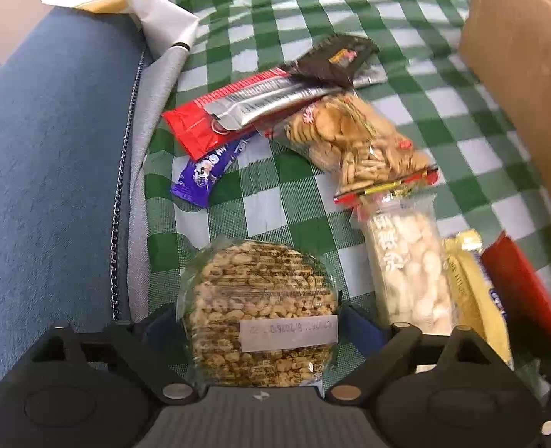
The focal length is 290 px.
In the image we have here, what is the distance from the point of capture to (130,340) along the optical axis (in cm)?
7.7

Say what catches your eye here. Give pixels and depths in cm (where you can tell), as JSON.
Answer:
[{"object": "round nut-brittle cake", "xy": [259, 309], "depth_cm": 11.3}, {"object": "blue-grey cushion", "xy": [39, 173], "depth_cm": 12.8}, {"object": "chain", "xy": [118, 196]}]

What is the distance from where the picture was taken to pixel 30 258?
4.33 inches

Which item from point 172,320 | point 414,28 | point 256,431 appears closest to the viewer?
point 256,431

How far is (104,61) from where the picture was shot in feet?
0.69

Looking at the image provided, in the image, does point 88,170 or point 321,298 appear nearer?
point 321,298

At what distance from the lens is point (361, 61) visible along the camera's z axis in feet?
0.68

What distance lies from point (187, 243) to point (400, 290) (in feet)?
0.45

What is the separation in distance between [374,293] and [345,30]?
0.890 ft

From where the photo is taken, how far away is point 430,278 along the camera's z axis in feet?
0.45

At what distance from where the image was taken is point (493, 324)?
11.1 centimetres

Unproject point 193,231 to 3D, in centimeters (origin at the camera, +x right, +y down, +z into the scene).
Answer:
(-6.1, 0.5, 20.6)

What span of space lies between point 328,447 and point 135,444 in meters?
0.04

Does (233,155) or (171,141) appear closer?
(233,155)

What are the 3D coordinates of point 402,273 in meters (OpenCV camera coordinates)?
(0.068, 0.026, 0.141)

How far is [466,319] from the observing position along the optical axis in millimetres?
125

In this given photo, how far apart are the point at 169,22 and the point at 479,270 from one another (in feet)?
1.14

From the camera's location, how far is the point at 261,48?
268 millimetres
